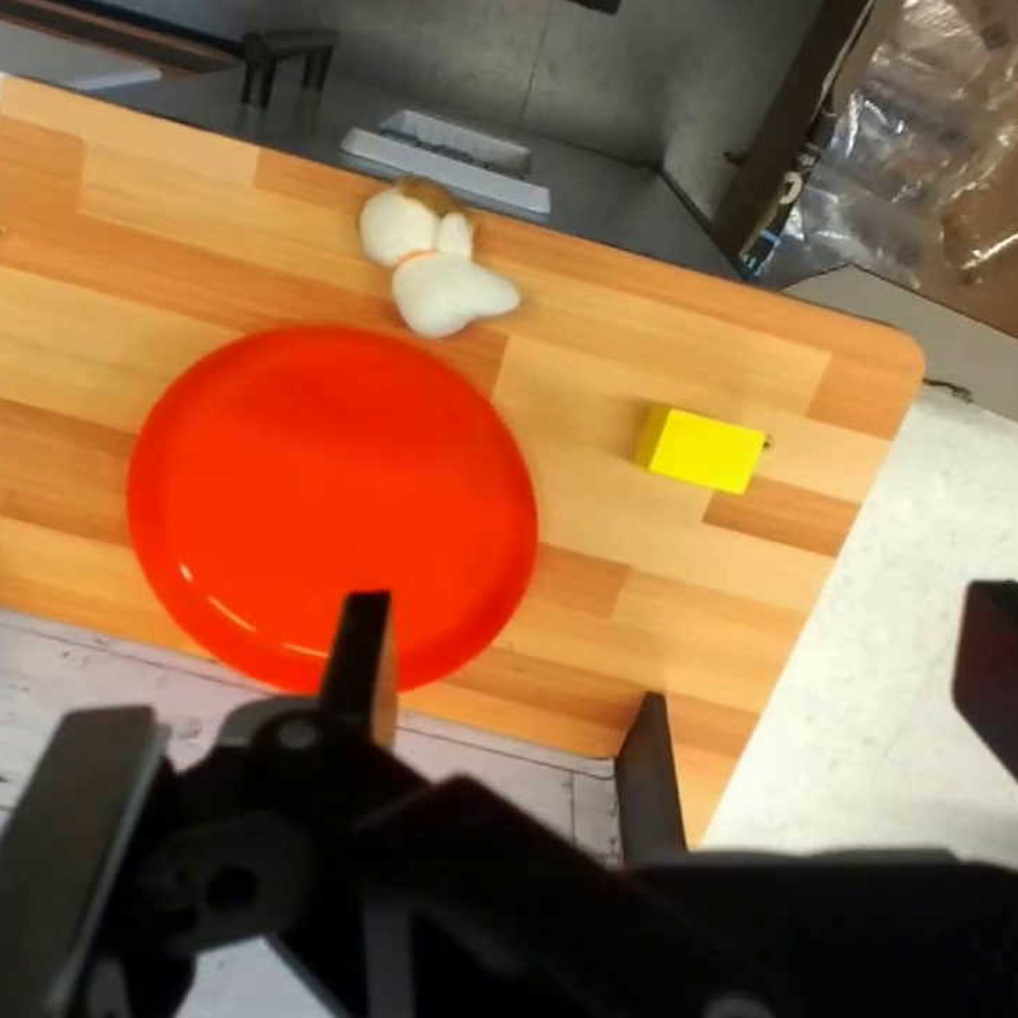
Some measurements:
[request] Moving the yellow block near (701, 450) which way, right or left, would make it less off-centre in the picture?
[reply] left
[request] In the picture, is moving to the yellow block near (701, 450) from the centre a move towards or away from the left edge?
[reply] away from
